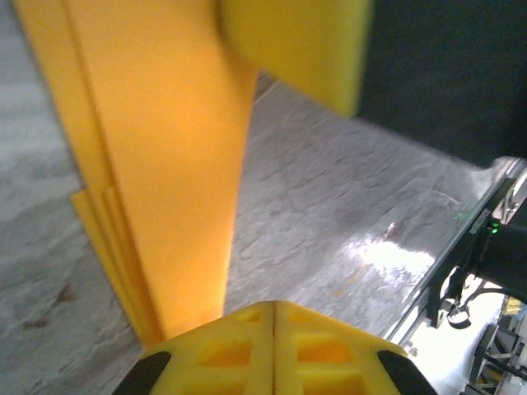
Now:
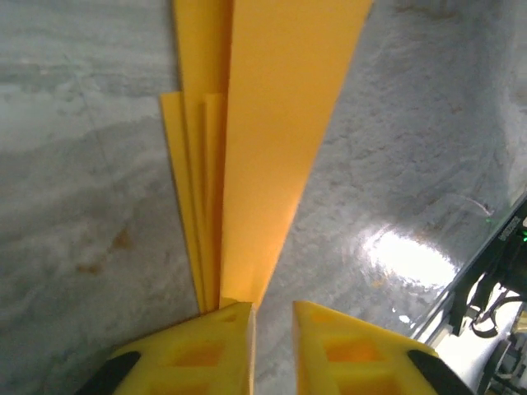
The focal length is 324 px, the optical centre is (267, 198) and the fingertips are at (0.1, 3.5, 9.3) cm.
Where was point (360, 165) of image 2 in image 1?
[300, 193]
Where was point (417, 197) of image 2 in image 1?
[369, 210]
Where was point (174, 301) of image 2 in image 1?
[123, 338]
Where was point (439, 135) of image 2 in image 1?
[384, 151]
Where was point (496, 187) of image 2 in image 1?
[458, 185]
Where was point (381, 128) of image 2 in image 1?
[318, 156]
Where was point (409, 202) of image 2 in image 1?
[361, 215]
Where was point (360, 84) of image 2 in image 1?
[288, 123]
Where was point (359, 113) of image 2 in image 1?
[291, 148]
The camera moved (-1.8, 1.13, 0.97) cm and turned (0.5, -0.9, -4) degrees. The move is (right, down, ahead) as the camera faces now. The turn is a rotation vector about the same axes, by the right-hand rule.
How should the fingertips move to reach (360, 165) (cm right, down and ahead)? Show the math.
Match in image 1: (300, 193)
Lens distortion: small
Corrected for the turn = (300, 193) rotated by (-0.5, 0.9, 4) degrees = (305, 198)
Parallax in x = 305 − 360 = -55 px
Pixels from centre = 305 − 267 = 38 px
Depth = (focal length × move right − pixels from centre × move ahead) ÷ parallax = (324 × (-1.8) − 38 × 0.97) ÷ (-55) = (-583.2 − 36.86) ÷ (-55) = -620.06 ÷ (-55) = 11.3 cm
Right of the camera = (x − centre x) × depth ÷ focal length = (360 − 267) × 11.3 ÷ 324 = 3.2 cm
Down from the camera = (y − centre y) × depth ÷ focal length = (165 − 198) × 11.3 ÷ 324 = -1.2 cm
From the fingertips = (right, down, depth) − fingertips = (3.2, -1.2, 11.3) − (0.1, 3.5, 9.3) = (3.1, -4.7, 2.0) cm
Between the fingers? no
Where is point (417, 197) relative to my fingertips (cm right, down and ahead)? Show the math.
Match in image 1: (369, 210)
Lens distortion: small
Corrected for the turn = (369, 210) rotated by (-0.5, 0.9, 4) degrees = (373, 220)
Parallax in x = 373 − 417 = -44 px
Pixels from centre = 373 − 267 = 106 px
Depth = (focal length × move right − pixels from centre × move ahead) ÷ parallax = (324 × (-1.8) − 106 × 0.97) ÷ (-44) = (-583.2 − 102.82) ÷ (-44) = -686.02 ÷ (-44) = 15.6 cm
Right of the camera = (x − centre x) × depth ÷ focal length = (417 − 267) × 15.6 ÷ 324 = 7.2 cm
Down from the camera = (y − centre y) × depth ÷ focal length = (197 − 198) × 15.6 ÷ 324 = 0.0 cm
From the fingertips = (right, down, depth) − fingertips = (7.2, 0.0, 15.6) − (0.1, 3.5, 9.3) = (7.1, -3.5, 6.3) cm
Between the fingers? no
